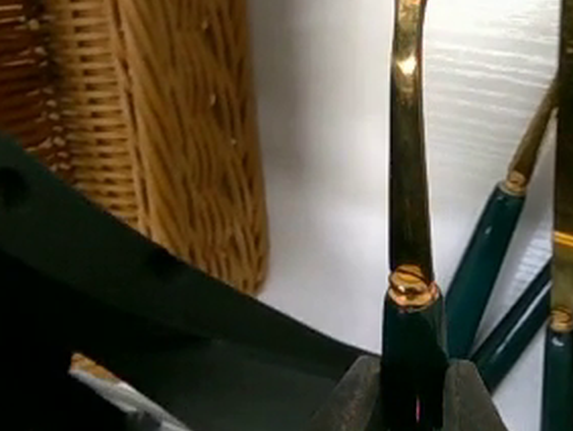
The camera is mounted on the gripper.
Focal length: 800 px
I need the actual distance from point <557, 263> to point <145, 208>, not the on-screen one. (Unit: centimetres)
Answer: 13.3 centimetres.
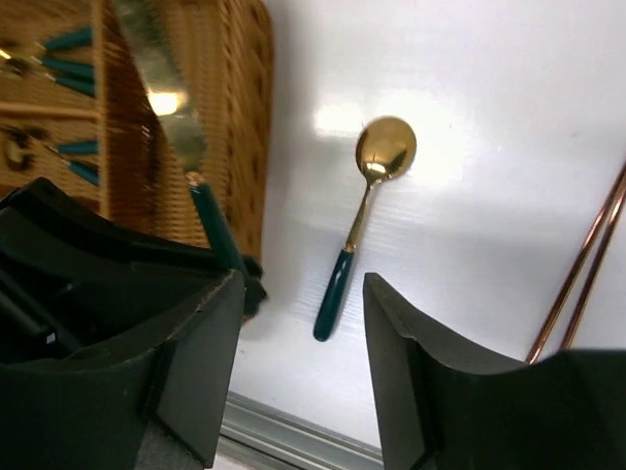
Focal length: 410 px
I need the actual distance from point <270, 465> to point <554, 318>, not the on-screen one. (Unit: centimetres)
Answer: 28.6 centimetres.
